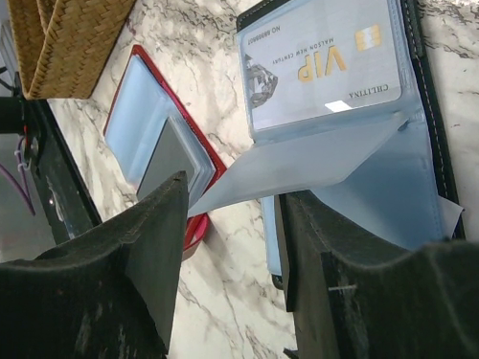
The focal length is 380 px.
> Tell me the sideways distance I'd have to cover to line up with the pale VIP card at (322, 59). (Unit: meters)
right by 0.040
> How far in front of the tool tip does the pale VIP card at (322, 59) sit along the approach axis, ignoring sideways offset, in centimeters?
5.4
